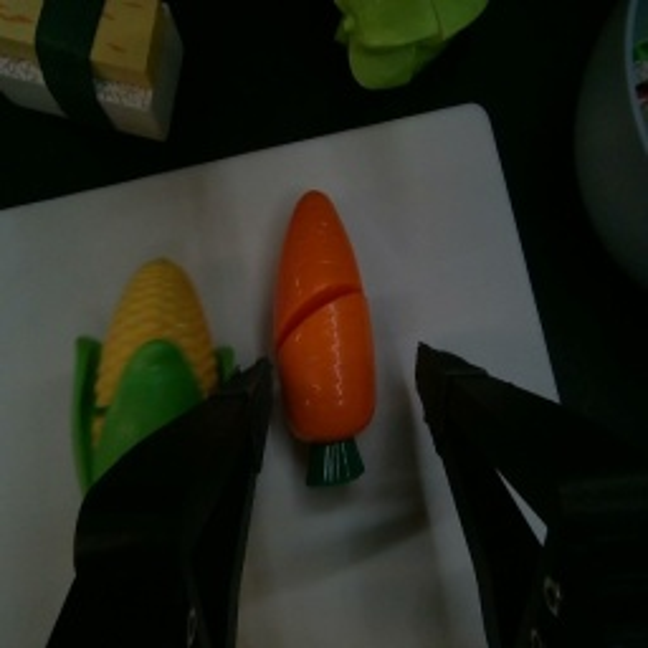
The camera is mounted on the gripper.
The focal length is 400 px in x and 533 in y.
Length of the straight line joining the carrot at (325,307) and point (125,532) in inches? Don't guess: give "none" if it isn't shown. About 3.0 inches.
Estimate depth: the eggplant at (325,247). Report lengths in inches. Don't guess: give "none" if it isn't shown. none
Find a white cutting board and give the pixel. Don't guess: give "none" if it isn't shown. (482,231)
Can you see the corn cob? Yep.
